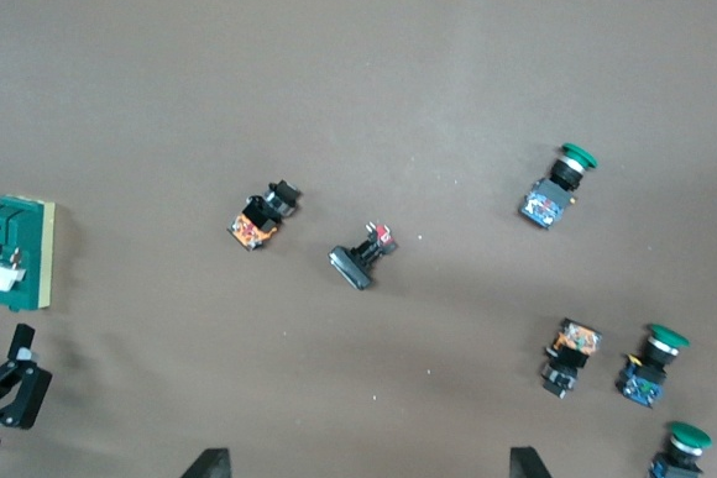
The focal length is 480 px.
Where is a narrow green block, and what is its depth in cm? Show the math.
Location: (26, 219)
Edge pixels: (27, 199), (27, 309)
Size in the image = 309 − 199 = 110 px
Real size ≈ 12.0 cm
Distance = focal length × real size / size in the image = 480 × 12.0 / 110 = 52.4 cm
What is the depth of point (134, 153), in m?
0.509
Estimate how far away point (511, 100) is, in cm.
46.4
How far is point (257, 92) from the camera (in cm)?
48.5
